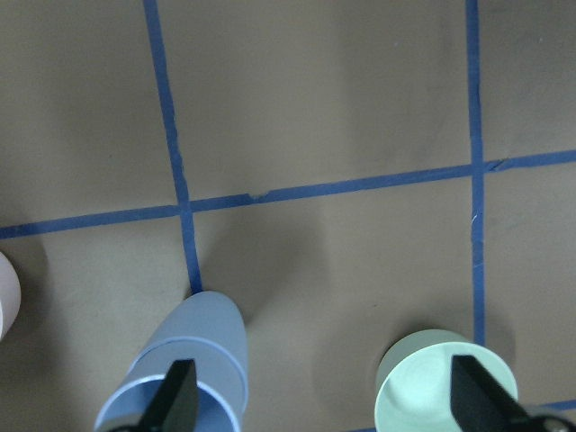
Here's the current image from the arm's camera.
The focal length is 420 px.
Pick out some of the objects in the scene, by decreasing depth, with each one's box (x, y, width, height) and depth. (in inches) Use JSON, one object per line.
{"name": "white cup", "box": [374, 329, 144, 103], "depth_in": 15.2}
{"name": "white cup", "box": [0, 252, 21, 88], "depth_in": 13.0}
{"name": "light blue plastic cup", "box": [94, 292, 154, 140], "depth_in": 11.3}

